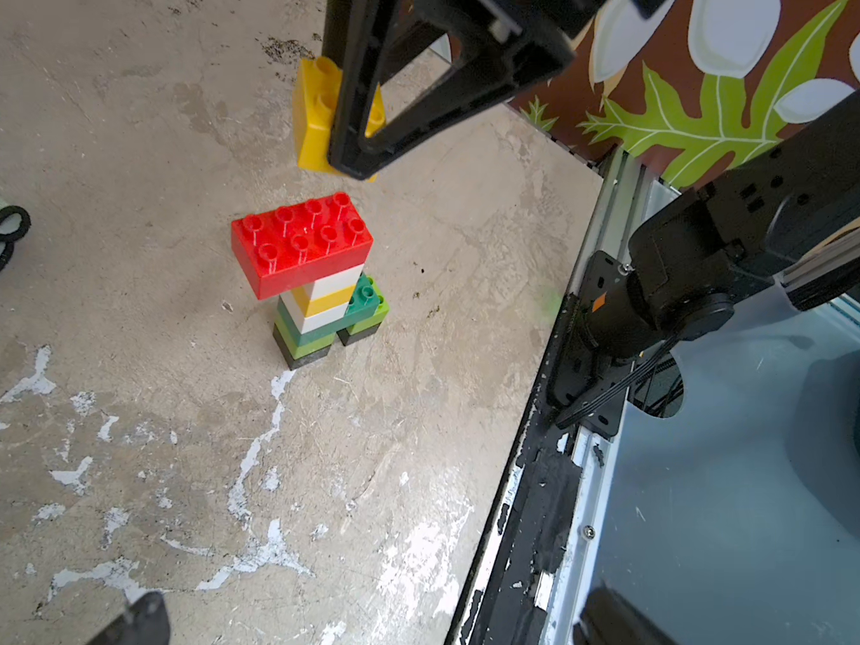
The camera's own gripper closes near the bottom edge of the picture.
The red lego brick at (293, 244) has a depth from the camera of 7.9 inches.
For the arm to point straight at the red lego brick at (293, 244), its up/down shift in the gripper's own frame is 1.9 inches up.
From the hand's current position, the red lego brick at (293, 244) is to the left.
